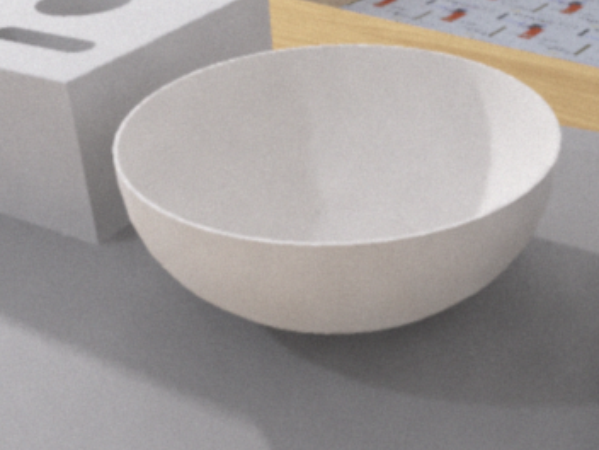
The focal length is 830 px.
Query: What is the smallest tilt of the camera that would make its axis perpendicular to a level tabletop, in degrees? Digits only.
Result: 57
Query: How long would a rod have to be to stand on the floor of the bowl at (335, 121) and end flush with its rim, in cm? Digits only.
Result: 5.6
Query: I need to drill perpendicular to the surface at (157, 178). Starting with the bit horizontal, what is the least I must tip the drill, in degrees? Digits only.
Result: 25
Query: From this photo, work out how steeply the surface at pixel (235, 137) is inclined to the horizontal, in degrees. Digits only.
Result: 62
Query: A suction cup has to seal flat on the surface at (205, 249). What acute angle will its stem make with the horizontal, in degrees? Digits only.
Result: 2
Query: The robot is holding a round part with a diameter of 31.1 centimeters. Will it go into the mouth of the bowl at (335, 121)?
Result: no
